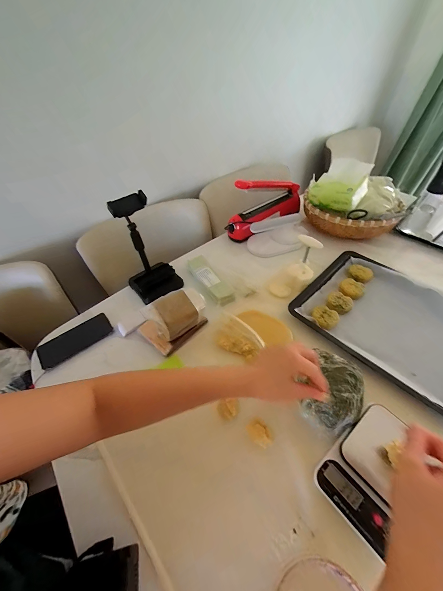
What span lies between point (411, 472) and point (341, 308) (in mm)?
370

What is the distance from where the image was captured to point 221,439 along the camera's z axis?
1.380 feet

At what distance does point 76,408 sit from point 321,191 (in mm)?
778

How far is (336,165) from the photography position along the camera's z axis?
71.6 centimetres

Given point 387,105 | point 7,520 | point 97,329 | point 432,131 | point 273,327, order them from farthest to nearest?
point 387,105 → point 432,131 → point 97,329 → point 273,327 → point 7,520

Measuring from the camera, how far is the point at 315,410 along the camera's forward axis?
0.392 metres

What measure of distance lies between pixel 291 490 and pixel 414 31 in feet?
6.394

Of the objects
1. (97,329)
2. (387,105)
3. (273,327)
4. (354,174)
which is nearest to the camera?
(273,327)

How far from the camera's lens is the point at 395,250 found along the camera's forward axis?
76.3cm

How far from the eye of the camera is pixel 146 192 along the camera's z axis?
2.554ft

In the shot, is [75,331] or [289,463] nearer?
[289,463]

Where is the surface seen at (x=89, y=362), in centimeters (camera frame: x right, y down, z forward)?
(-30.3, 15.4, 53.2)

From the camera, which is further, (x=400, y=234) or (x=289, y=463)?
(x=400, y=234)

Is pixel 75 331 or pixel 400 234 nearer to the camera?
pixel 75 331

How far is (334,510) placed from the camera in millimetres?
337

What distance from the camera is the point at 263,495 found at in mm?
365

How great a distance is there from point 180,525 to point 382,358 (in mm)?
482

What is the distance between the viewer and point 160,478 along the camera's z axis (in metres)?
0.392

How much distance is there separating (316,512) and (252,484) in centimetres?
9.7

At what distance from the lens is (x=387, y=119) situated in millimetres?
1455

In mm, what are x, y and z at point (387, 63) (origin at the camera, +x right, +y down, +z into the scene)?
(879, -1229, 1235)

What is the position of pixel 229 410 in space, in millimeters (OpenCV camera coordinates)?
(15, 205, 415)
